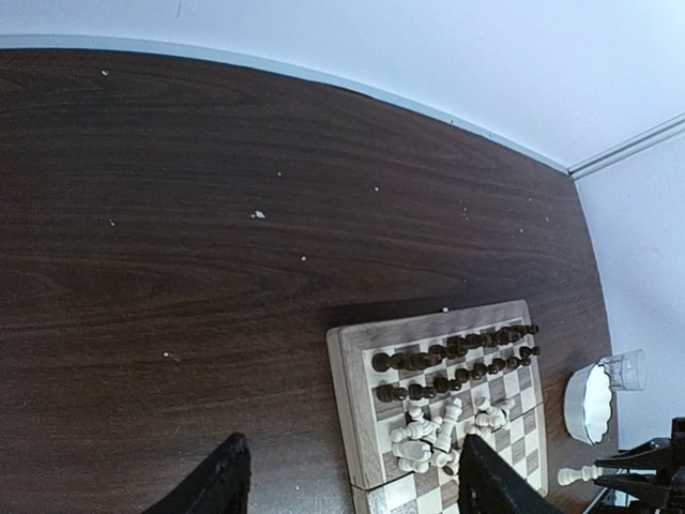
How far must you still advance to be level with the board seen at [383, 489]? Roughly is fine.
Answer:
It's 11 centimetres.
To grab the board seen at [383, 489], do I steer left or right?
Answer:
The answer is right.
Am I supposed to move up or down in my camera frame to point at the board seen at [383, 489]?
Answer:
Down.
